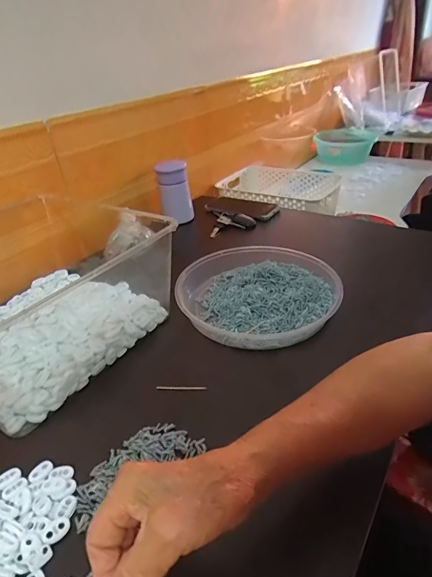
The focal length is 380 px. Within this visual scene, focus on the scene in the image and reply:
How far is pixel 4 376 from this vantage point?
1.461 feet

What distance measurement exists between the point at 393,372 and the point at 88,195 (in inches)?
24.93

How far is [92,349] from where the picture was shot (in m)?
0.45

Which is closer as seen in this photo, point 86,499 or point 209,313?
point 86,499

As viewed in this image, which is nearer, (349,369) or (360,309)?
(349,369)

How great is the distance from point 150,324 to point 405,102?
2.11 m

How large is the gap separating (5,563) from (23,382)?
18.3 cm

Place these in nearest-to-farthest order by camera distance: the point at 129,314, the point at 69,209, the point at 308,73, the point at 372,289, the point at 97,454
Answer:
the point at 97,454
the point at 129,314
the point at 69,209
the point at 372,289
the point at 308,73

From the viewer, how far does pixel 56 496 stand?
0.34m

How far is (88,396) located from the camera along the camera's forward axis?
1.466 ft

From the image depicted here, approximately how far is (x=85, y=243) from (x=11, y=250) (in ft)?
0.49

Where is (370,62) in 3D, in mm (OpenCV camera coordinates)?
(720, -1055, 1791)

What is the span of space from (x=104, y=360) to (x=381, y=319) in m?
0.59

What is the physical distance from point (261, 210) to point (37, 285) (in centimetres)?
48.6

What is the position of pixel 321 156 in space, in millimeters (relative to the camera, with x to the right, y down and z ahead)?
(435, -543, 1579)

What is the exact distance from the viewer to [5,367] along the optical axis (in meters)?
0.46

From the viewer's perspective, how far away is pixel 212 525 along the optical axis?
22.2 centimetres

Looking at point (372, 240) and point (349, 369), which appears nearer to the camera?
point (349, 369)

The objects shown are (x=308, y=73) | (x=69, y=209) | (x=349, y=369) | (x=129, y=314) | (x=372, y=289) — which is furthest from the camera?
(x=308, y=73)

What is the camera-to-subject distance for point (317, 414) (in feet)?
0.91

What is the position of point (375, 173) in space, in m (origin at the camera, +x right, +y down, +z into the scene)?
(0.556, -0.401, 1.334)

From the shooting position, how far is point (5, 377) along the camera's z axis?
441 mm

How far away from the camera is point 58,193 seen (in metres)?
0.67
